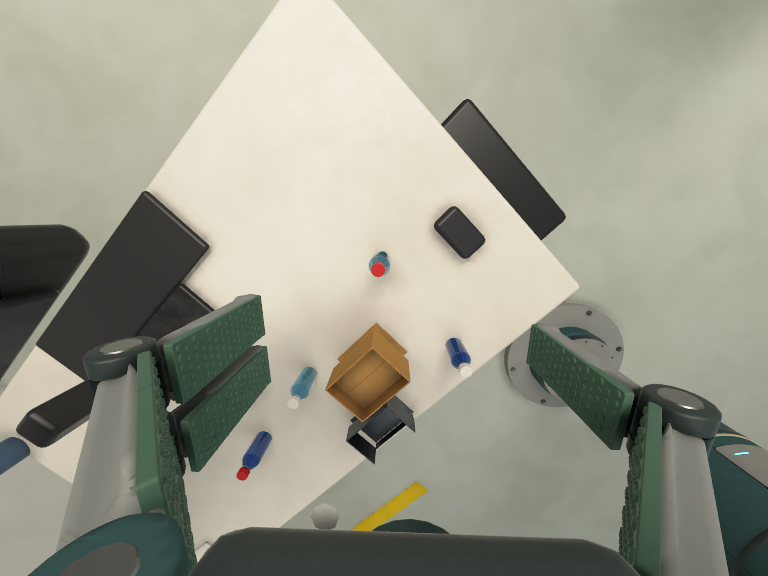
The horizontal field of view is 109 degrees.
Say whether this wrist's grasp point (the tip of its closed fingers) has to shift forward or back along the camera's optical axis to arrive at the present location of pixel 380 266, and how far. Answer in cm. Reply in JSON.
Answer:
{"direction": "forward", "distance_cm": 29.1}

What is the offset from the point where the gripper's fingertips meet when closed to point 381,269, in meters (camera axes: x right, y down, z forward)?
(-0.011, -0.065, 0.292)

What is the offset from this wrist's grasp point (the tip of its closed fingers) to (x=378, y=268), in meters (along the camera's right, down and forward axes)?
(-0.016, -0.067, 0.292)

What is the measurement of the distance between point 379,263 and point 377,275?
2.1 centimetres

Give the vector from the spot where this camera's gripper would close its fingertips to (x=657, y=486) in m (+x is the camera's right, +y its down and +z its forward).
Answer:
(0.059, 0.014, -0.106)

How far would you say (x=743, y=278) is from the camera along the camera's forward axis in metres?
1.280

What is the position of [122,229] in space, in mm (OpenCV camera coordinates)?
(-532, -119, 557)

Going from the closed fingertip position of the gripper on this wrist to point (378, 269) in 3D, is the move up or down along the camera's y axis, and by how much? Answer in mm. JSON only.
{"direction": "up", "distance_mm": 65}

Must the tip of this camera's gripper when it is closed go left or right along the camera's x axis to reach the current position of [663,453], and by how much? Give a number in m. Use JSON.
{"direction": "right", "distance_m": 0.070}

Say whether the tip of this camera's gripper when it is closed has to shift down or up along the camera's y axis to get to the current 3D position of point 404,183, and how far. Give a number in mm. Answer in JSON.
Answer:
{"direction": "up", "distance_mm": 237}

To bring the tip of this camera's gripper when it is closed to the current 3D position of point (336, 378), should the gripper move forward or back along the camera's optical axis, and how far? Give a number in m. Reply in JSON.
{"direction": "forward", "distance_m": 0.344}

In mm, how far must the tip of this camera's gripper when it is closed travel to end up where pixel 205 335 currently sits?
101

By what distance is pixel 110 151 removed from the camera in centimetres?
123.4

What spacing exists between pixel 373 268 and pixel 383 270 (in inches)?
0.68

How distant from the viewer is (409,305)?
0.594 meters

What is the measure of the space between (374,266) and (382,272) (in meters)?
0.017

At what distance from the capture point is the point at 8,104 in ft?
3.935

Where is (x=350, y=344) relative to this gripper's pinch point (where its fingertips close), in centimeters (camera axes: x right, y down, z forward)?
(-8.3, 9.5, 45.0)

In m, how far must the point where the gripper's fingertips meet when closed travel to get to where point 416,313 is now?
0.431

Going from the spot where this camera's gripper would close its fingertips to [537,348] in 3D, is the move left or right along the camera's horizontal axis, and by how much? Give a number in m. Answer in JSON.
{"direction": "right", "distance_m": 0.082}
